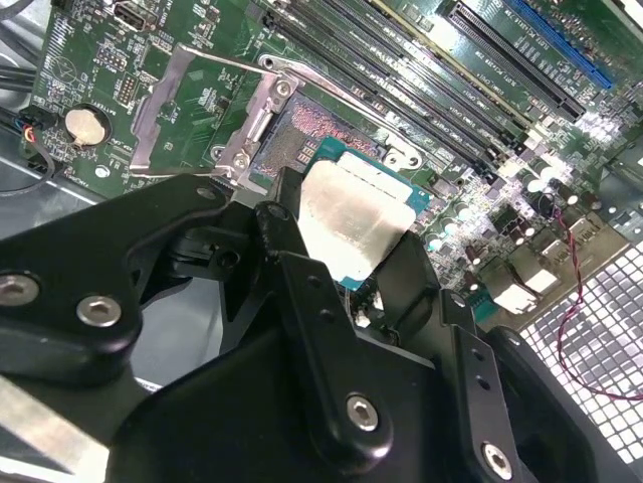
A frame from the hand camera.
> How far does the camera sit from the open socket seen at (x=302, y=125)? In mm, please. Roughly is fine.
210
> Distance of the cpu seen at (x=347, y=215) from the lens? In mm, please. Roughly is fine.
146
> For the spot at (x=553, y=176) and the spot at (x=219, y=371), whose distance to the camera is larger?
spot at (x=553, y=176)
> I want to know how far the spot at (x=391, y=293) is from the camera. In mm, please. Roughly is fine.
144
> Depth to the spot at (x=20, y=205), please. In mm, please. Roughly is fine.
202
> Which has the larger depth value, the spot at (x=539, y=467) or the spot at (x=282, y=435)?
spot at (x=539, y=467)
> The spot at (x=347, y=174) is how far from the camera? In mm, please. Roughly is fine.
139
